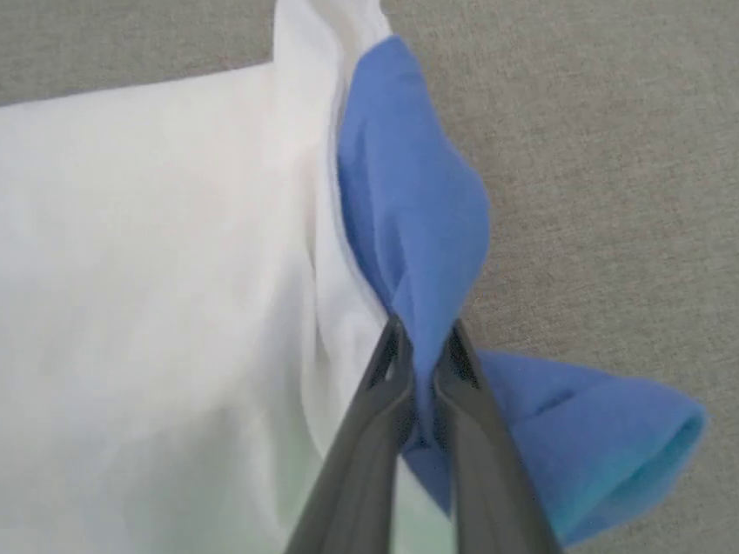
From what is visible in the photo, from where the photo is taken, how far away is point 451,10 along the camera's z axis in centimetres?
17.3

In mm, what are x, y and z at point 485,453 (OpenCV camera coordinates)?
(17, 27, 63)

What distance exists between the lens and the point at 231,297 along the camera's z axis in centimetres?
14.0

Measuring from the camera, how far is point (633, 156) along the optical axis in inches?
5.80

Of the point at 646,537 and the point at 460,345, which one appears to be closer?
the point at 460,345

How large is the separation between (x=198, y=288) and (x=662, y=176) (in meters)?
0.167

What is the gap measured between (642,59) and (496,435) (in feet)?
0.560

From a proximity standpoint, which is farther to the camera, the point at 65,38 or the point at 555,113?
the point at 65,38

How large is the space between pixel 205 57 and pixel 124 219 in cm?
7.3

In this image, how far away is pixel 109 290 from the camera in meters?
0.149

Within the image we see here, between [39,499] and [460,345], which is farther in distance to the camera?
[39,499]

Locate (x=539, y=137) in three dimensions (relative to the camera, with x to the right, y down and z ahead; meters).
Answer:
(0.063, -0.052, 0.152)

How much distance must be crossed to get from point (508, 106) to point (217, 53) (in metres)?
0.117

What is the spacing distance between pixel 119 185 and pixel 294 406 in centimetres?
9.9

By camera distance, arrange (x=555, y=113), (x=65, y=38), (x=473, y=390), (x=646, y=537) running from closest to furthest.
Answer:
(x=473, y=390) → (x=646, y=537) → (x=555, y=113) → (x=65, y=38)

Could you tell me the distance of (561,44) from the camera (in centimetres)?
16.2

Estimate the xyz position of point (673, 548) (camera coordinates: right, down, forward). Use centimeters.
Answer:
(9.8, 8.9, 12.6)

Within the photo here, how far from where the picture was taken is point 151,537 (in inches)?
5.27

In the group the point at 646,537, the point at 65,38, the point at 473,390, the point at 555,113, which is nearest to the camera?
the point at 473,390

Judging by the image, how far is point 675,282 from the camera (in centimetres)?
13.8

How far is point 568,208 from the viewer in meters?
0.145

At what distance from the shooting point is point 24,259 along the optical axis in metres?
0.154

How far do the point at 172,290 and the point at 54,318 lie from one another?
4.0cm
